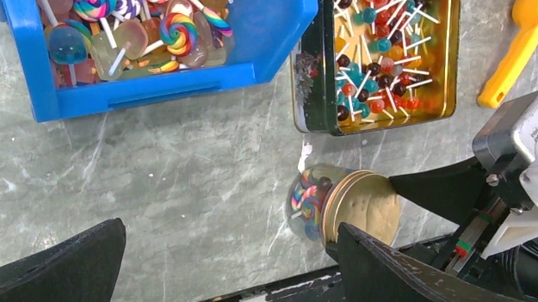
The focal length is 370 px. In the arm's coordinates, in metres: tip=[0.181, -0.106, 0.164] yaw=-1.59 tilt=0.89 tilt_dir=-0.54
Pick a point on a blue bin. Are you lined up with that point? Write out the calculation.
Blue bin: at (274, 7)
Going straight down, the gripper lands at: (129, 181)
Offset right in the picture ≈ 0.067 m
Offset up in the picture ≈ 0.113 m
Picture right, in the arm's axes = (cos(yaw), sin(yaw)) = (cos(-1.59), sin(-1.59)) = (-0.019, -1.000)
Picture up, in the arm's axes = (-sin(yaw), cos(yaw)) = (1.000, -0.019)
Move = offset right × picture right + offset up × picture up = 0.067 × (-0.019, -1.000) + 0.113 × (1.000, -0.019) = (0.112, -0.069) m
Goal = tip + move = (0.181, -0.106) + (0.112, -0.069) = (0.293, -0.175) m
Distance to move = √(0.112² + (-0.069)²) = 0.132 m
Lined up (within 0.02 m)? 0.132 ≥ 0.02, so no
